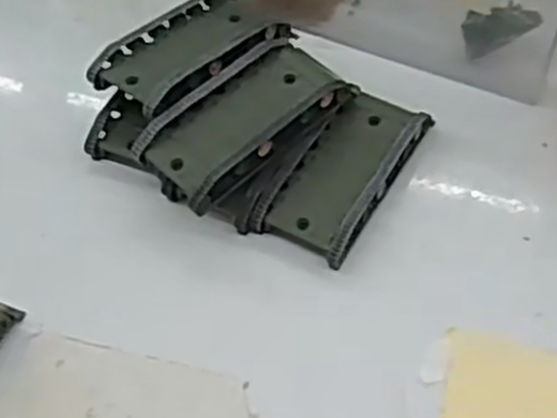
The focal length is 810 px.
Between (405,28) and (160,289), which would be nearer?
(160,289)

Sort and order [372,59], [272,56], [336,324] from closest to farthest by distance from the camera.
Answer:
[336,324], [272,56], [372,59]

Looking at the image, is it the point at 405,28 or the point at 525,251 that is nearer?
the point at 525,251

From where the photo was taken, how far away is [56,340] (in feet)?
1.084

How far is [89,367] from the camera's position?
1.062 ft

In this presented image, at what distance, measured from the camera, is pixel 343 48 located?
425 mm

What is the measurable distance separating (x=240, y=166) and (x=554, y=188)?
144 mm

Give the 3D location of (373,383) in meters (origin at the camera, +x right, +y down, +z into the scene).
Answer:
(0.036, 0.067, 0.313)

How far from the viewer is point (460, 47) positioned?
0.421 metres

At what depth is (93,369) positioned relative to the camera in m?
0.322

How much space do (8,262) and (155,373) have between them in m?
0.087

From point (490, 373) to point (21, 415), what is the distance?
0.178 m

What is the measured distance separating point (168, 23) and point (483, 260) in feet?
0.617

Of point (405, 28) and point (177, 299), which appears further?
point (405, 28)

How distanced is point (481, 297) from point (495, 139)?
90mm

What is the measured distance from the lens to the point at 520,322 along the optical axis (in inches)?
12.85

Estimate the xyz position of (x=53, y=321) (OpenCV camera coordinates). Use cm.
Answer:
(-9.0, 4.5, 33.7)

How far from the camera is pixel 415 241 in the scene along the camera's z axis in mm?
351

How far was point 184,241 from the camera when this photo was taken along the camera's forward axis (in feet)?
1.177

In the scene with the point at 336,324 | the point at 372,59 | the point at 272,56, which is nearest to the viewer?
the point at 336,324

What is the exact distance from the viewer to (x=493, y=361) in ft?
1.040

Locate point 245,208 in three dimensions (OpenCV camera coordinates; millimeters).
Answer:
(-14, 0, 350)

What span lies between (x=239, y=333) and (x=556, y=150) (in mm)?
173
